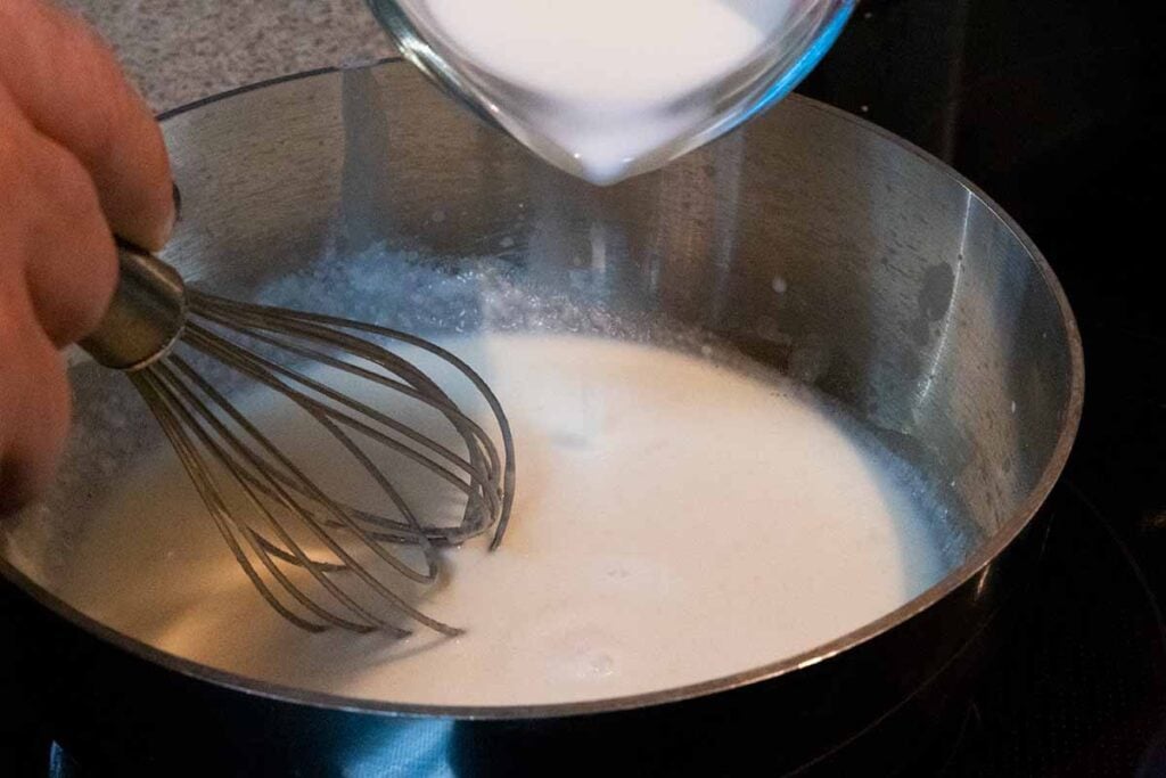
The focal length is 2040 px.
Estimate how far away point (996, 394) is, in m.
0.474
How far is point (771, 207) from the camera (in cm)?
52.3
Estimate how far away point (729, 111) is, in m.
0.421
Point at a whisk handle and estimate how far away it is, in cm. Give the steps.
Location: (139, 312)
Edge pixels: (118, 369), (158, 259)
Size in the image = sqrt((158 - 118)**2 + (369 - 259)**2) = 117 px
Real size ~ 2.2 cm
Distance = focal length * real size / size in the image = 2040 * 2.2 / 117 = 38.4 cm
